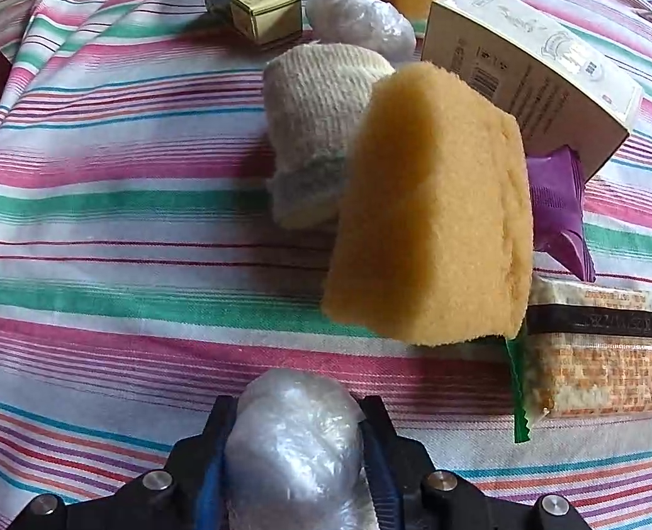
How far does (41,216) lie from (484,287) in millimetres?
187

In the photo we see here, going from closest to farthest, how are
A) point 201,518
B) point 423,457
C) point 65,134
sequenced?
1. point 201,518
2. point 423,457
3. point 65,134

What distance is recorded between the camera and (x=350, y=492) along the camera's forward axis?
9.2 cm

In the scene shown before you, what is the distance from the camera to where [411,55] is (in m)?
0.16

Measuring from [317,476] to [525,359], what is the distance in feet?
0.24

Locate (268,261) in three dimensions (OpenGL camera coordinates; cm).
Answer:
(-2.1, 0.1, -14.0)

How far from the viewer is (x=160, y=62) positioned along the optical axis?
0.19m

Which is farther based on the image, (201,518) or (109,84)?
(109,84)

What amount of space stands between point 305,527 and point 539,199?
12.4cm

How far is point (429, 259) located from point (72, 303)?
138 millimetres

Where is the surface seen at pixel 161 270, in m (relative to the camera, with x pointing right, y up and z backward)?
(-0.063, -0.001, -0.139)

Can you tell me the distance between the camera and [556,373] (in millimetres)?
103

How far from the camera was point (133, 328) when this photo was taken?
130mm

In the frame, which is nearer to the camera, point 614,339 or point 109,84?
point 614,339

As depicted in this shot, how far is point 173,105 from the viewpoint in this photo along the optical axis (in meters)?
0.17

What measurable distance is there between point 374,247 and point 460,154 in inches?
1.11

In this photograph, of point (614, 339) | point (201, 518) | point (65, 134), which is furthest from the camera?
point (65, 134)

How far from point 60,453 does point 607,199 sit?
0.869 ft

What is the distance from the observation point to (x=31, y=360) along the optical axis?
4.82 inches

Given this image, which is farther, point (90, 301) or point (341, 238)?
point (90, 301)

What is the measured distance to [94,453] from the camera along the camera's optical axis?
11.0 cm

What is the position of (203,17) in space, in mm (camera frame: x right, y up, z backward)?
(-74, 162, -204)

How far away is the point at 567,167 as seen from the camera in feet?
0.41
